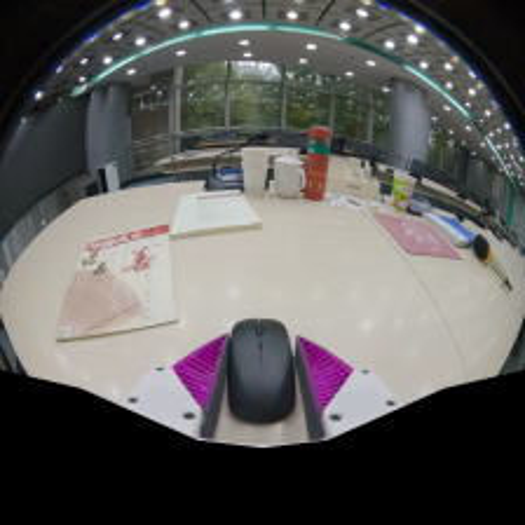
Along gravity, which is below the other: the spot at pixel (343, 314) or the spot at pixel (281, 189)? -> It's the spot at pixel (343, 314).
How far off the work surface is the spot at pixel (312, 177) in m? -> It's 0.07 m up.
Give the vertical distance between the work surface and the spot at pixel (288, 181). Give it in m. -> It's 0.05 m up.
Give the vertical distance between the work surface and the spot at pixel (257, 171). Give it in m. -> It's 0.08 m up.
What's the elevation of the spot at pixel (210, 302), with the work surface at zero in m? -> It's 0.00 m up.
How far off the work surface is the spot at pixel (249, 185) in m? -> It's 0.03 m up.
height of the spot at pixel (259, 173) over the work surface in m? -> Its height is 0.07 m.
